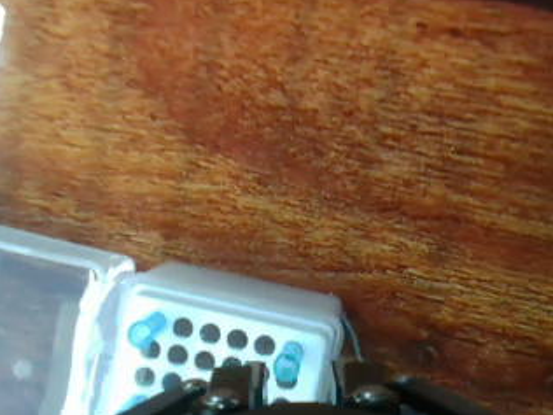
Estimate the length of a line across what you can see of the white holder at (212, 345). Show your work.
Actual size: about 8.5 cm
Opposite edges: (117, 339), (341, 327)
Apparent size = sqrt((341 - 117)^2 + (339 - 327)^2) = 224 px
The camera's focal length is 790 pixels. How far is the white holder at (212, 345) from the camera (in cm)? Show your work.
Distance from the camera = focal length * actual size / apparent size = 790 * 8.5 / 224 = 30.0 cm
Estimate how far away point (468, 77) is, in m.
0.344
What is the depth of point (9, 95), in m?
0.360
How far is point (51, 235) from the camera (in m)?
0.360
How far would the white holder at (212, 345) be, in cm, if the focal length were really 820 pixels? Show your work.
Distance from the camera = focal length * actual size / apparent size = 820 * 8.5 / 224 = 31.1 cm
